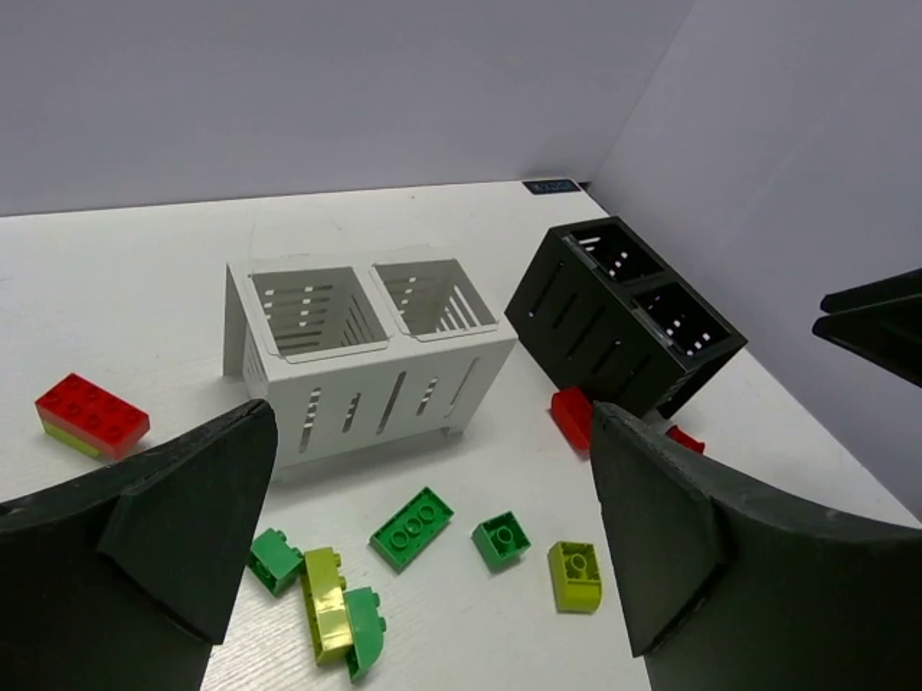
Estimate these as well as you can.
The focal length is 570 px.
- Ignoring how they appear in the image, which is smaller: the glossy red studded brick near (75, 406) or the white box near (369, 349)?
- the glossy red studded brick
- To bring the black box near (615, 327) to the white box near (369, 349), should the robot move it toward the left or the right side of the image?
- left
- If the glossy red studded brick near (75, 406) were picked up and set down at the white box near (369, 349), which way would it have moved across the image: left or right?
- right
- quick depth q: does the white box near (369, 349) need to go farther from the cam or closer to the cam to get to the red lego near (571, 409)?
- farther
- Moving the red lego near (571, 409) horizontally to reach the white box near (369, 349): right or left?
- left
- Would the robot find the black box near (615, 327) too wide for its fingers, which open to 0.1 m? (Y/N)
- Y
